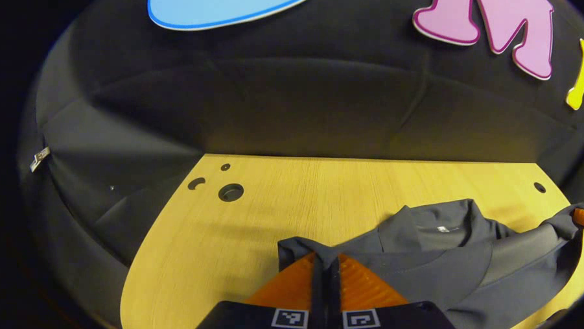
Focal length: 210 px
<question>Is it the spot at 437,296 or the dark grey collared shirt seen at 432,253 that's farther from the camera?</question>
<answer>The dark grey collared shirt seen at 432,253</answer>
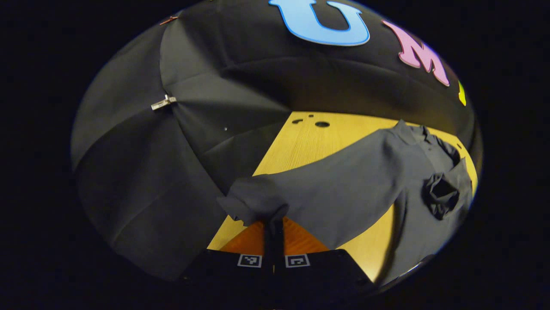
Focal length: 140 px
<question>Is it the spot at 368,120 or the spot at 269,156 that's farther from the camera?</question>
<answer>The spot at 368,120</answer>
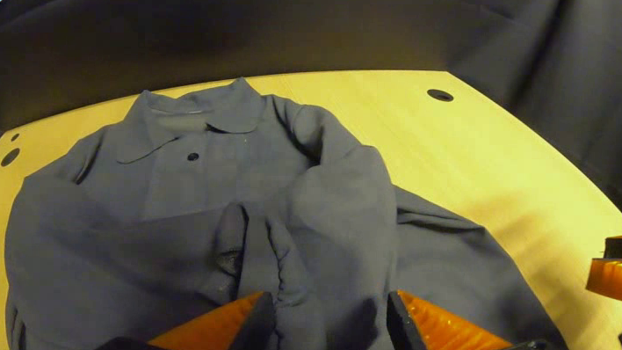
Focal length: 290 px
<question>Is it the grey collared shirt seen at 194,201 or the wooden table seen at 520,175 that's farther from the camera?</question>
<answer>The wooden table</answer>
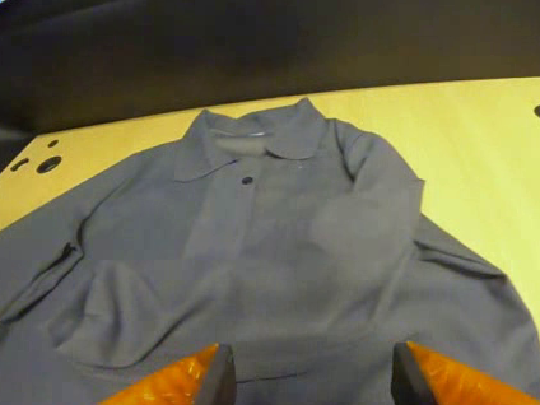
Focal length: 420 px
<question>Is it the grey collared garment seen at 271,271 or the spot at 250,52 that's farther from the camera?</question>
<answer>The spot at 250,52</answer>
